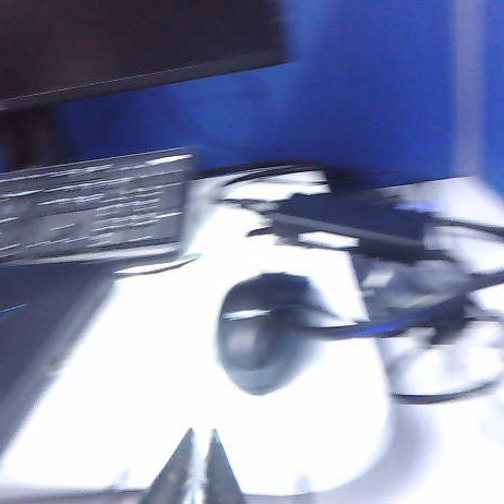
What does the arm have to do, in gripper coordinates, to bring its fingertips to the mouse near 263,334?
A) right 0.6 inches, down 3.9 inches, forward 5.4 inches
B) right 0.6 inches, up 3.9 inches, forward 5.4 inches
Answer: A
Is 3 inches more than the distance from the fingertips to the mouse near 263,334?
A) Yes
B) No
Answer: B
